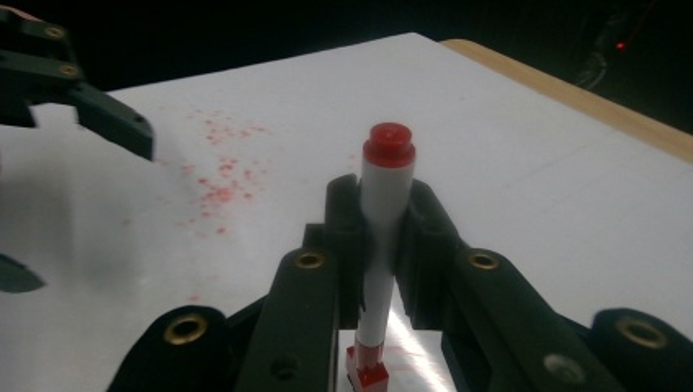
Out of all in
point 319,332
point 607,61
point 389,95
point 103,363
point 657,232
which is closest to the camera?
point 319,332

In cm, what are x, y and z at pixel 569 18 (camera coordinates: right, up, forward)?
(80.5, 63.7, 126.7)

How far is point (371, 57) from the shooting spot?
41.1 centimetres

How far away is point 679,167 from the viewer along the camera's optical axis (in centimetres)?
27.6

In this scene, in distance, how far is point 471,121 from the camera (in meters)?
0.315

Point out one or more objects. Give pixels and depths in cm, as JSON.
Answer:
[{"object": "white marker", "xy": [380, 237], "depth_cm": 8.8}]

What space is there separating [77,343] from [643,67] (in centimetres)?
192.3

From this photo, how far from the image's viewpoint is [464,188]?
0.813 feet

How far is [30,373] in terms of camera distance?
0.490 ft

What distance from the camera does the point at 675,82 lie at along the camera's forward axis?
1334mm

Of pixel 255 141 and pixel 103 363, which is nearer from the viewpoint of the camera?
pixel 103 363

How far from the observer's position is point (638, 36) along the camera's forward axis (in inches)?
56.32

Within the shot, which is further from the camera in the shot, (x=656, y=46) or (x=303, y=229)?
(x=656, y=46)

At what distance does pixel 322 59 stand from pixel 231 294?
0.303 metres

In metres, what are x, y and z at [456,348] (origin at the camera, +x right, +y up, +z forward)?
(0.022, -0.031, 0.071)

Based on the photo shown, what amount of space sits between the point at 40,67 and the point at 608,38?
192.5 centimetres

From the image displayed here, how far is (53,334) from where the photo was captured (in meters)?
0.162

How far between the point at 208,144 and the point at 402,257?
228mm
